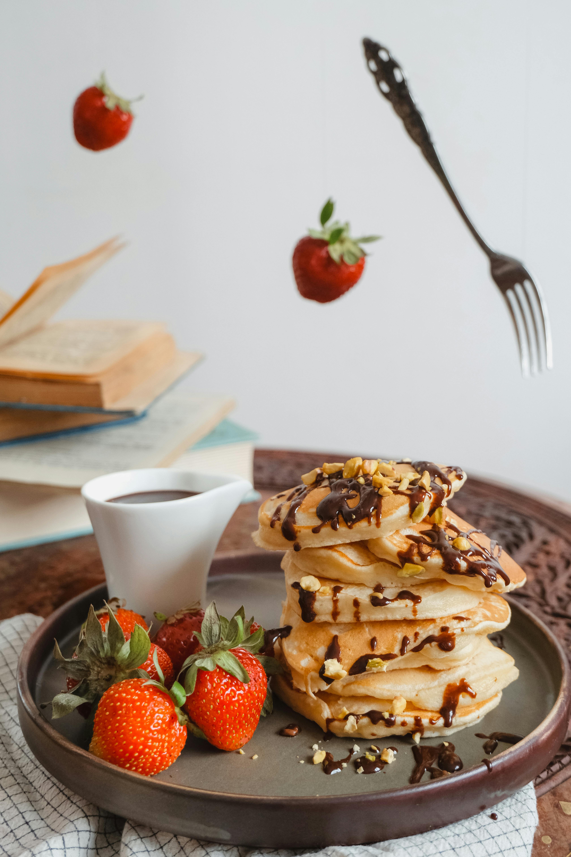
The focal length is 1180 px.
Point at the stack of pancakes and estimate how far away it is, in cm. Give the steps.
Position in the image: (386, 602)
Edge pixels: (342, 463), (430, 735)
Size in the image = √((430 - 342)² + (735 - 463)²) = 286 px
Real size ≈ 12.4 cm
Depth = focal length × real size / size in the image = 1180 × 12.4 / 286 = 51.2 cm
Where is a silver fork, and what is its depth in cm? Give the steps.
Position in the image: (499, 265)
Edge pixels: (366, 39), (550, 368)
Size in the image = √((550 - 366)² + (368 - 39)²) = 377 px
Real size ≈ 18.5 cm
Depth = focal length × real size / size in the image = 1180 × 18.5 / 377 = 57.9 cm
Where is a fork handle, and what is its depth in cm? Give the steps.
Position in the image: (413, 121)
Edge pixels: (366, 39), (490, 258)
Size in the image = √((490 - 366)² + (258 - 39)²) = 252 px
Real size ≈ 11.8 cm
Depth = focal length × real size / size in the image = 1180 × 11.8 / 252 = 55.3 cm
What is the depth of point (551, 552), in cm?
72.8
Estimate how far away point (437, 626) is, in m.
0.51
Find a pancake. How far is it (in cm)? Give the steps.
Position in the image: (383, 643)
Edge pixels: (281, 659), (508, 621)
Size in the image = √((508 - 281)² + (659 - 621)²) = 230 px
Real size ≈ 10.0 cm
Depth = focal length × real size / size in the image = 1180 × 10.0 / 230 = 51.3 cm
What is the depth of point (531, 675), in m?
0.55
